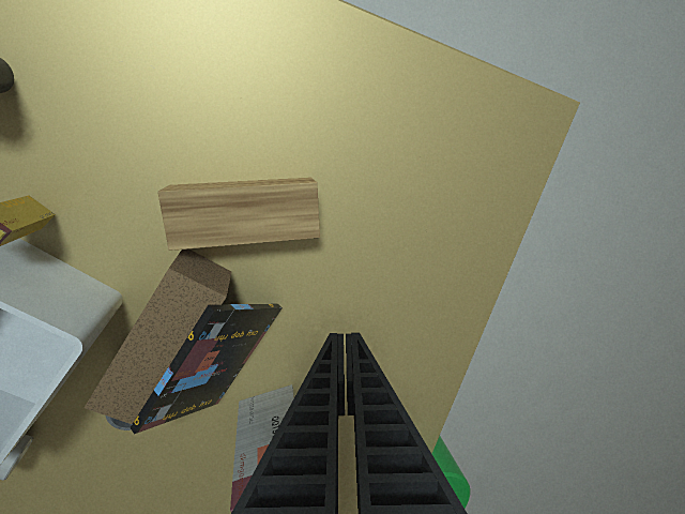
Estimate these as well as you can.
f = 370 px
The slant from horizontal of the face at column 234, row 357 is 47 deg.
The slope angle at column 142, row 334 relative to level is 0 deg.
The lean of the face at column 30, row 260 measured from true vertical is 0 deg.
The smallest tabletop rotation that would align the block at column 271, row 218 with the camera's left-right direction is 2 deg.
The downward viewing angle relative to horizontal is 68 deg.
